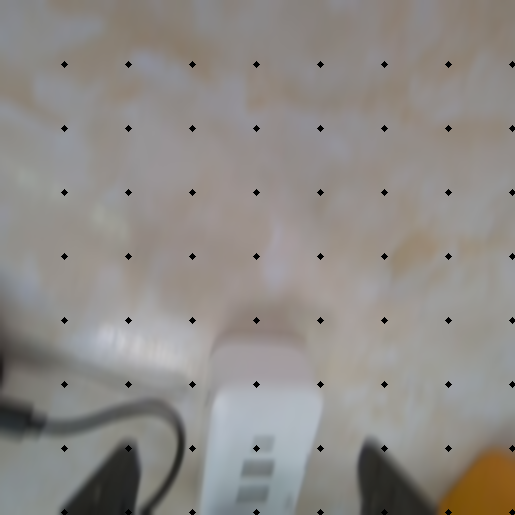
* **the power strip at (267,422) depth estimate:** 10.9 centimetres
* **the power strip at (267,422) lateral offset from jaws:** right by 0.6 centimetres
